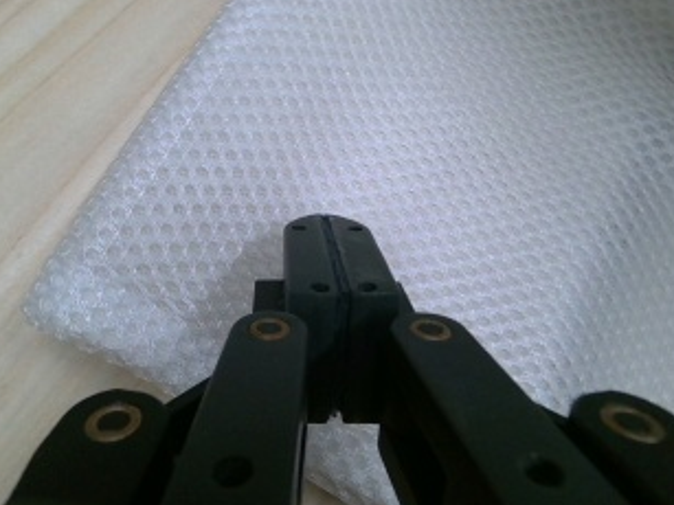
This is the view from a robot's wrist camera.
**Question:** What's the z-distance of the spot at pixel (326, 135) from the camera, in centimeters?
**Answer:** 11.2 cm, roughly.

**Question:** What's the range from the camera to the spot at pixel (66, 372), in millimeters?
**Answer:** 96 mm from the camera.

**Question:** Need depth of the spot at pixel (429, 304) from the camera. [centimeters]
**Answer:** Close to 10.8 cm.

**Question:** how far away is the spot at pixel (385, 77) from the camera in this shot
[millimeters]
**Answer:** It's 120 mm away.

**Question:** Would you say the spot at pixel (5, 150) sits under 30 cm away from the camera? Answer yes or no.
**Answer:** yes

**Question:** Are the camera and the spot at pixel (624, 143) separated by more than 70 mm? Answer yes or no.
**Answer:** yes

